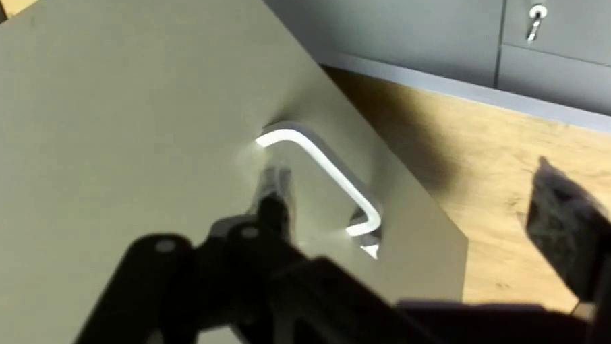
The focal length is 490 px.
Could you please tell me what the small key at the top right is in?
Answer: A lock on a grey panel
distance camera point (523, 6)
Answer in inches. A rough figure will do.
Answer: 26
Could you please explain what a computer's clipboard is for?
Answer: It temporarily holds copied or cut content so that it can be pasted elsewhere.
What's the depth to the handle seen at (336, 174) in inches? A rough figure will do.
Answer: 12
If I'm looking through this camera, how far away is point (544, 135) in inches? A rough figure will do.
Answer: 20
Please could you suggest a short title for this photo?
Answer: Gripper near a grey panel
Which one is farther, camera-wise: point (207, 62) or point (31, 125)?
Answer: point (207, 62)
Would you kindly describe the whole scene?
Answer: A large, plain grey panel with a pale, bent bar attached to it fills much of the view, seen at a tilt. Behind it are a light wood-look surface and more grey furniture, while dark, blurry gripper parts show along the bottom and right edges.
